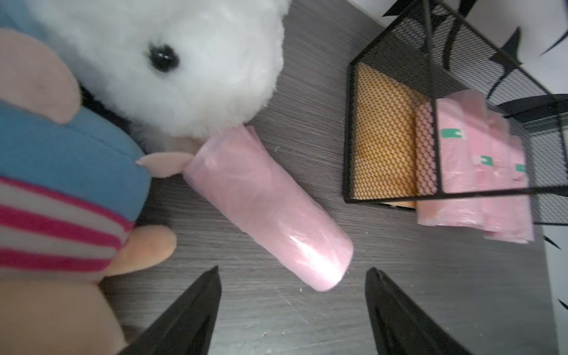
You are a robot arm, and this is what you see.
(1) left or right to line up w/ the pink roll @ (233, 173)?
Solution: left
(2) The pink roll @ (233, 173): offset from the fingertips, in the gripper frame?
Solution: Left 3.3 centimeters, up 3.3 centimeters, forward 4.4 centimeters
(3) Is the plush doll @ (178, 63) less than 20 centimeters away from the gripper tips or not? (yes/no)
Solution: Yes
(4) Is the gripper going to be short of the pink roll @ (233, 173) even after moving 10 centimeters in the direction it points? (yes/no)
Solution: No
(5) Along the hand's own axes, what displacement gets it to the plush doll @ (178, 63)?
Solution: Left 4.9 centimeters, up 8.8 centimeters, forward 3.6 centimeters
